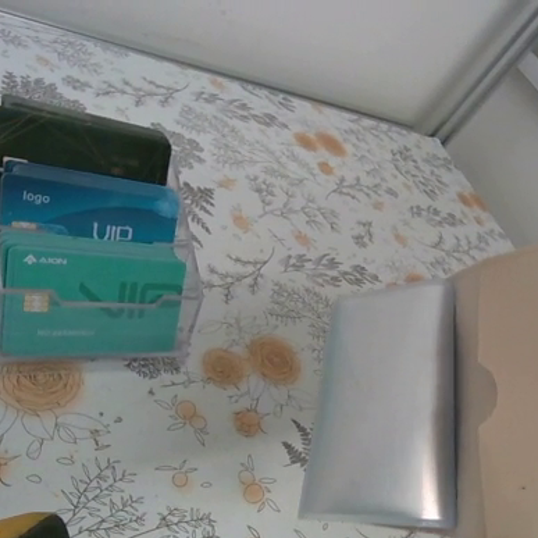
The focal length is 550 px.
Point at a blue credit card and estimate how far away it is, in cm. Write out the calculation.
Position in the image: (42, 198)
Opposite edges: (0, 192), (177, 217)
Size in pixels = √((177 − 0)² + (217 − 192)²) = 179 px
True size ≈ 8.8 cm
Distance = focal length × true size / size in pixels = 550 × 8.8 / 179 = 27.0 cm
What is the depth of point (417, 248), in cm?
58.4
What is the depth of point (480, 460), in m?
0.186
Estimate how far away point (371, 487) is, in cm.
19.1
